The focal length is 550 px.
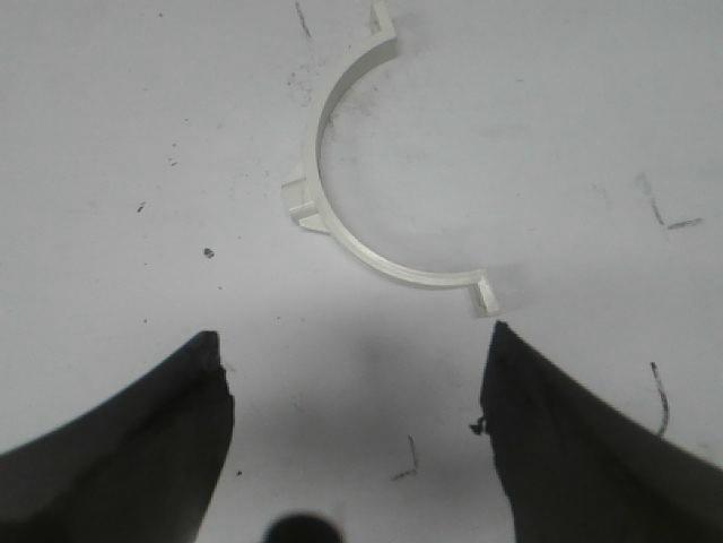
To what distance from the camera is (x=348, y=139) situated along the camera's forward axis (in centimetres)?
26.5

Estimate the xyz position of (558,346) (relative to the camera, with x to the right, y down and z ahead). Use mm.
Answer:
(88, 45, 250)

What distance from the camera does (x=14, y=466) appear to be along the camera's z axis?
69 mm

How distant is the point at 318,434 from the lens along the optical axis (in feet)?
0.796

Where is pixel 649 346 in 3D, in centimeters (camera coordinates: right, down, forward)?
(12.8, 4.5, 25.0)

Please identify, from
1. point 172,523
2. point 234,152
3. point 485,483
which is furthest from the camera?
point 234,152

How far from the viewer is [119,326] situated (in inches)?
9.81

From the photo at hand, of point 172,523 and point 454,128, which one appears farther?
point 454,128

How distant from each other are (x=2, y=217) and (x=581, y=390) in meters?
0.263

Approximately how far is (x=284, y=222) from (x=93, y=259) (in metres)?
0.088

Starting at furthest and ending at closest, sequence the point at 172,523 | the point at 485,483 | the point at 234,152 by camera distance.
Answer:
1. the point at 234,152
2. the point at 485,483
3. the point at 172,523

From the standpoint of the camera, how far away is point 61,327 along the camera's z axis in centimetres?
24.9

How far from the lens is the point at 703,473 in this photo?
2.71 inches

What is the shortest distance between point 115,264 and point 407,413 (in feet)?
0.485

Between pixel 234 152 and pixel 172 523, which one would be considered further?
pixel 234 152

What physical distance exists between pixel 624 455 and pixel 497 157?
20.6 cm

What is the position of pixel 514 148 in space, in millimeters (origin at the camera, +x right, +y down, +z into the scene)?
(73, -47, 265)

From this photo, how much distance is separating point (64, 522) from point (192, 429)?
0.110ft

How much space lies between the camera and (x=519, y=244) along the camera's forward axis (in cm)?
25.7

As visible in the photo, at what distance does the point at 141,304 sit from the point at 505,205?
0.173m

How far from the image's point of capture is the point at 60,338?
248 millimetres

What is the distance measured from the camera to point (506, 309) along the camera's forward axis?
0.828ft

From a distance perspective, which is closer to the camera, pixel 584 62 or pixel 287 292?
pixel 287 292
